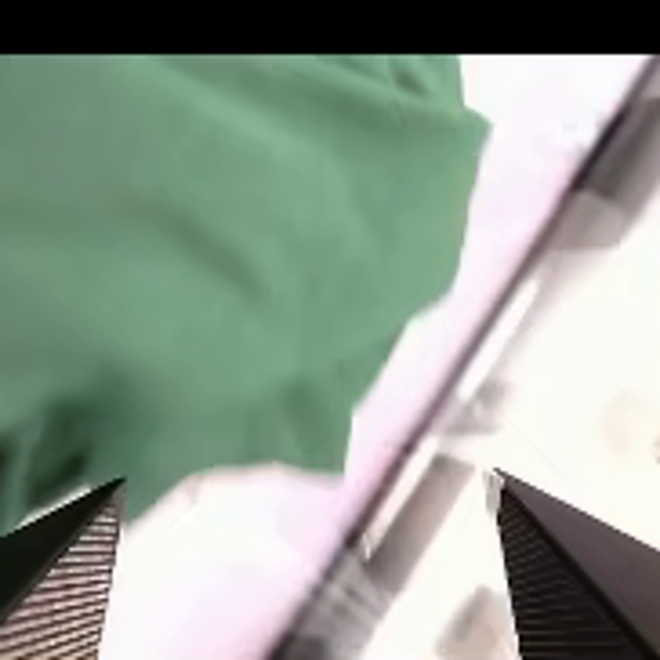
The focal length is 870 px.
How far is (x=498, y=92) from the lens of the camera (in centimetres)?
34.3

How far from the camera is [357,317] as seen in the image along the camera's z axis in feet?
1.067

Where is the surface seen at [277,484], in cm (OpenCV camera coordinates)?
(-2.0, 5.8, 32.6)

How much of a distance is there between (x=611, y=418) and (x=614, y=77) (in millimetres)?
162

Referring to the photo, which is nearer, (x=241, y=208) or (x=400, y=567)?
(x=241, y=208)

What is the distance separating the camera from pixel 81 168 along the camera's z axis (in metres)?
0.238

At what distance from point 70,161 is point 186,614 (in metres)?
0.174

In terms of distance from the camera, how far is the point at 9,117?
221 millimetres

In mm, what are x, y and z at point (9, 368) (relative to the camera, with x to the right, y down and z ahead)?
(-90, 11, 241)

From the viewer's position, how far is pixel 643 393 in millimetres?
449

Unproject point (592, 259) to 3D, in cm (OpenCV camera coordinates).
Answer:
(11.9, -3.2, 40.1)

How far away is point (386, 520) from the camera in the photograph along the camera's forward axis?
0.369 m

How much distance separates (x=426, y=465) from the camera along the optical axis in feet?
1.225

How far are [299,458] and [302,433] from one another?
0.033 feet

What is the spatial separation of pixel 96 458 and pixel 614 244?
0.843ft

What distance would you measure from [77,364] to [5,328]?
0.025 meters

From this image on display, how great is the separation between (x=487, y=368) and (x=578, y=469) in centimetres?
9.0

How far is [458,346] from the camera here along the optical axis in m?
0.370

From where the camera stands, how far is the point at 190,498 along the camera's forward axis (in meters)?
0.303
